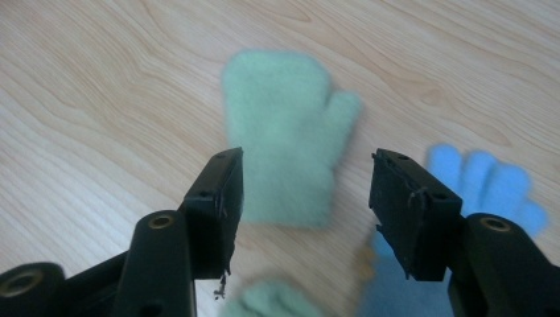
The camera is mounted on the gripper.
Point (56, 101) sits 7.9 inches from the camera.
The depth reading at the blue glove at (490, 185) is 6.6 inches.
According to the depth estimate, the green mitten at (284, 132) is 6.6 inches from the camera.
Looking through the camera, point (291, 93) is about 6.8 inches away.
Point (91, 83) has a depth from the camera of 8.0 inches.
